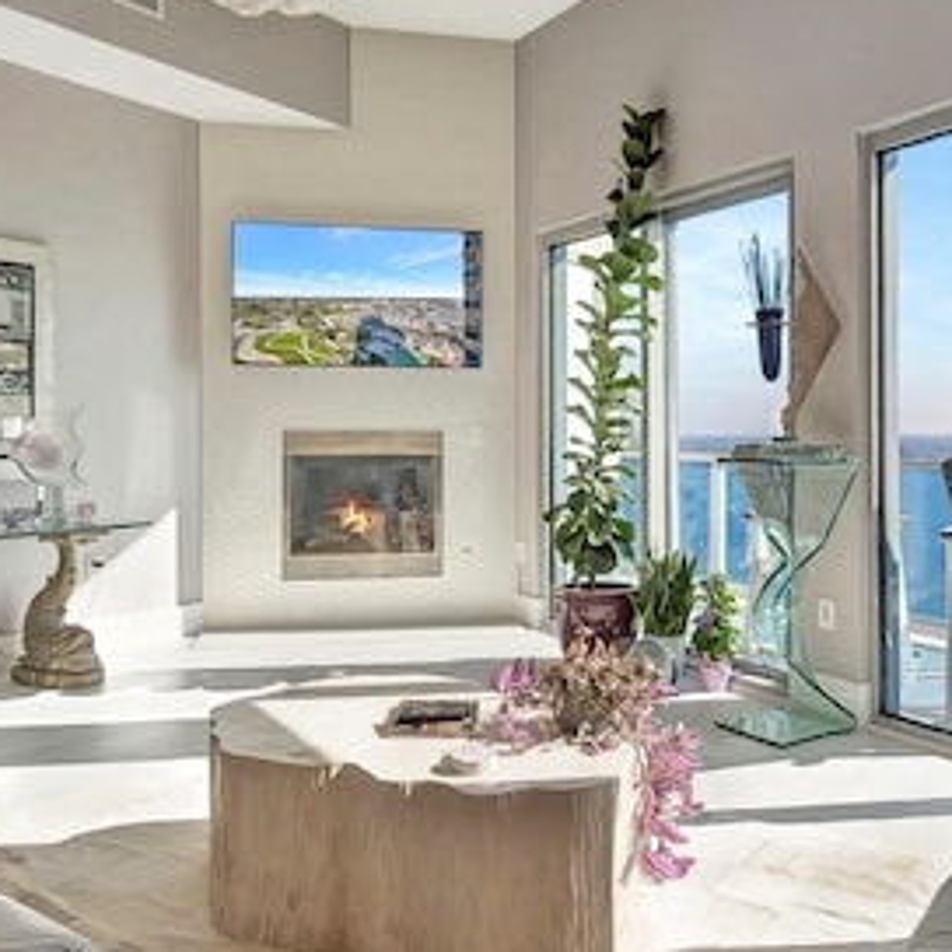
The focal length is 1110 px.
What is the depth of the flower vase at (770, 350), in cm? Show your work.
Opposite edges: (770, 308), (770, 383)
Actual span ≈ 32.3 cm
Span in the image = 383 - 308 = 75 px
Distance = focal length × actual span / span in the image = 1110 × 32.3 / 75 = 478.0 cm
